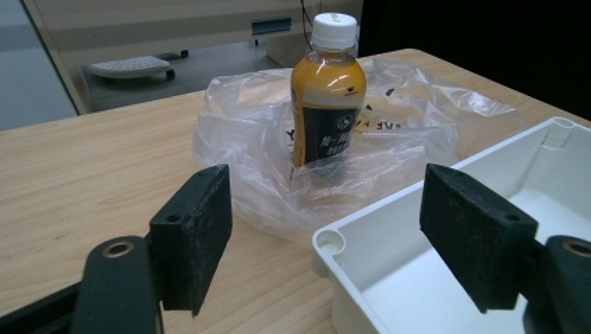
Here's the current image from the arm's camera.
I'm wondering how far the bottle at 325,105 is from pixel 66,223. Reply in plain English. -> About 24.9 cm, straight-line.
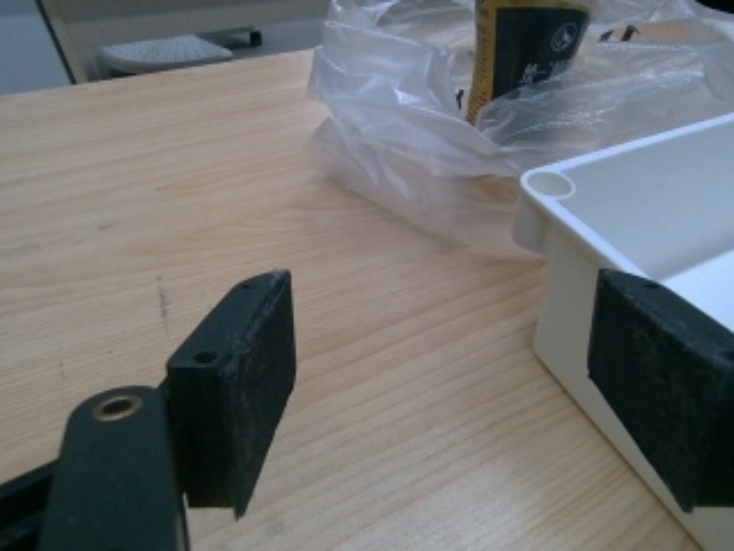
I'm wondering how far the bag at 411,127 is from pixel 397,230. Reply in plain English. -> About 8.3 cm, straight-line.
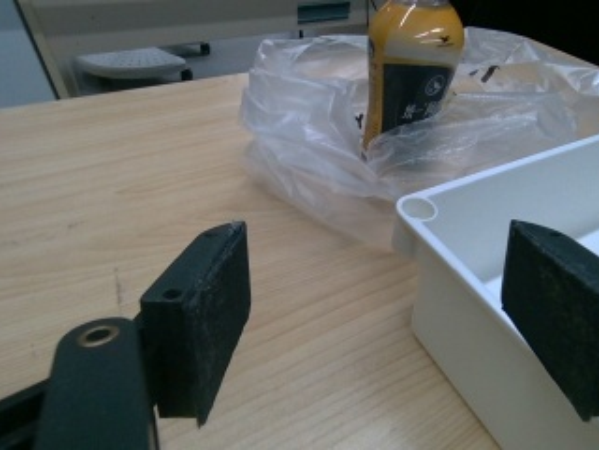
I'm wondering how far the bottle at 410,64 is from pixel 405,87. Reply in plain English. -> About 1.4 cm, straight-line.
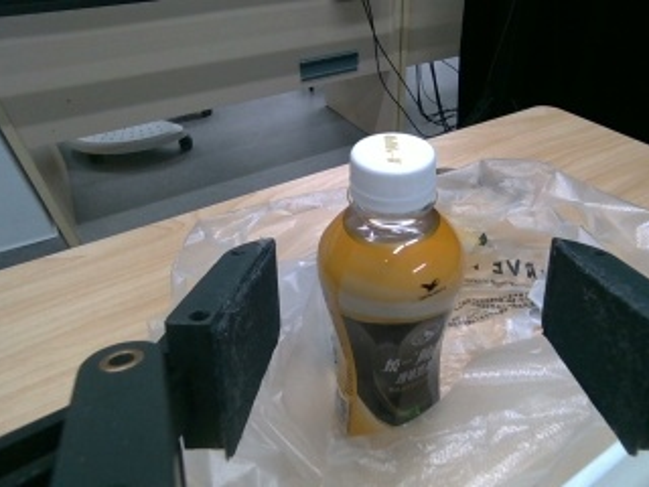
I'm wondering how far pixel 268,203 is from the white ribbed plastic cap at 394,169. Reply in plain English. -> About 15.3 cm, straight-line.
